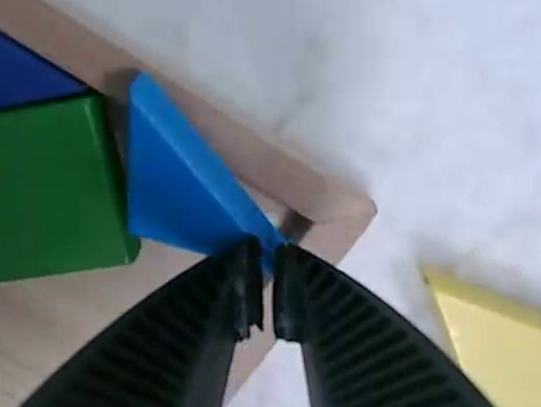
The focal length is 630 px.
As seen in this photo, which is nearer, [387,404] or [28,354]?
[387,404]

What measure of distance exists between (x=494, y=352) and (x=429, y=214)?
1.44 inches

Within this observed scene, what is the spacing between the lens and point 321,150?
0.140 m

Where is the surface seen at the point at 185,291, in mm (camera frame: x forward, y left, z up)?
(111, 15, -15)

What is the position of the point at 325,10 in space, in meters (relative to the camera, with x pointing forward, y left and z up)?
(0.128, -0.011, 0.040)

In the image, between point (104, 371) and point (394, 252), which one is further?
point (394, 252)

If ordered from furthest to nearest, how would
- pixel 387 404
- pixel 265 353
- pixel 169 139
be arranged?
pixel 265 353
pixel 169 139
pixel 387 404

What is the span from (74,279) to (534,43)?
4.50 inches

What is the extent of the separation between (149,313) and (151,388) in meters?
0.016

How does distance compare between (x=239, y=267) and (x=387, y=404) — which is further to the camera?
(x=239, y=267)

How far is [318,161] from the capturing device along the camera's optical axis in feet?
0.465

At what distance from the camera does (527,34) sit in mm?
128

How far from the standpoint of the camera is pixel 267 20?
0.129 meters

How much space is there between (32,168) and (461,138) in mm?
92

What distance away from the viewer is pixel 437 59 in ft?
0.427

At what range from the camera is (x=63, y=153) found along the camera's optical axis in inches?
5.09

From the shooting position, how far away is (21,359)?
0.159 meters

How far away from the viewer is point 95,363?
0.095 metres

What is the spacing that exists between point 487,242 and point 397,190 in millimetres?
25

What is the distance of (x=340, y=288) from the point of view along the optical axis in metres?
0.112

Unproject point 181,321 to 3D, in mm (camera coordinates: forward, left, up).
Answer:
(105, 15, -19)

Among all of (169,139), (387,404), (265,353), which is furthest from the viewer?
(265,353)

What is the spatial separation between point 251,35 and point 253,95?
1.3 cm
